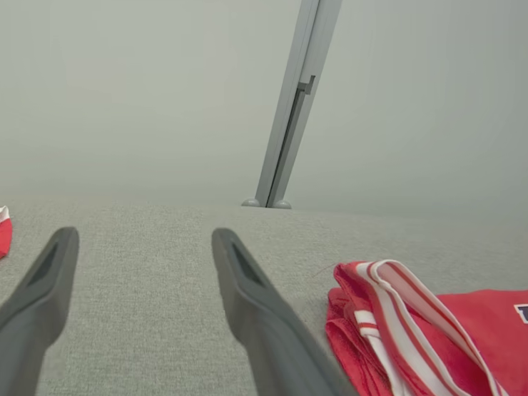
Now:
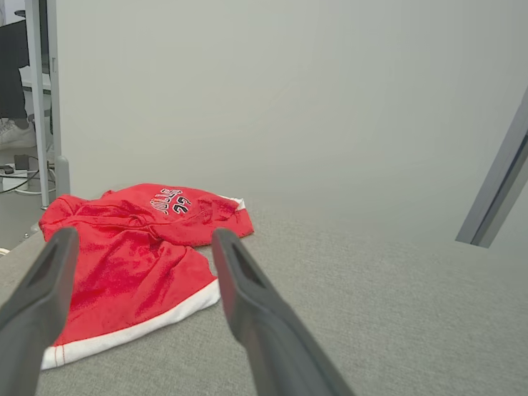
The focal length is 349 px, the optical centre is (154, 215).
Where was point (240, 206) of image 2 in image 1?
[2, 217]
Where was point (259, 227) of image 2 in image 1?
[20, 244]
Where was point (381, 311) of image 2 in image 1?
[139, 337]
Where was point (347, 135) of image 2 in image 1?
[144, 108]
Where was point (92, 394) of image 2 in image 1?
out of view
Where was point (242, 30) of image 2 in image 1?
out of view
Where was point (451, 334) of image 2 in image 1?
[214, 345]
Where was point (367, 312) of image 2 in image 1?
[122, 344]
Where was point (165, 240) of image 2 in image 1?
out of view
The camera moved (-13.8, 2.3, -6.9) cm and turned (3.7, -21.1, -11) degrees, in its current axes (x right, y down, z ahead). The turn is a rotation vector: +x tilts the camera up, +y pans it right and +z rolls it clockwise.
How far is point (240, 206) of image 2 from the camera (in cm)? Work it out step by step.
Match in image 1: (2, 217)
Lens distortion: small
Without the rotation = (2, 217) rotated by (-3.7, 21.1, 11) degrees = (139, 224)
Parallax in x = 139 - 240 = -101 px
Pixels from centre = 139 - 154 = -15 px
Depth = (focal length · move right - pixels from centre · move ahead) / parallax = (349 · (-13.8) - (-15) · (-6.9)) / (-101) = (-4816.2 - 103.5) / (-101) = -4919.7 / (-101) = 48.7 cm
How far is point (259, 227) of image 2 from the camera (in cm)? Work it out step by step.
Match in image 1: (20, 244)
Lens distortion: small
Without the rotation = (20, 244) rotated by (-3.7, 21.1, 11) degrees = (149, 252)
Parallax in x = 149 - 259 = -110 px
Pixels from centre = 149 - 154 = -5 px
Depth = (focal length · move right - pixels from centre · move ahead) / parallax = (349 · (-13.8) - (-5) · (-6.9)) / (-110) = (-4816.2 - 34.5) / (-110) = -4850.7 / (-110) = 44.1 cm
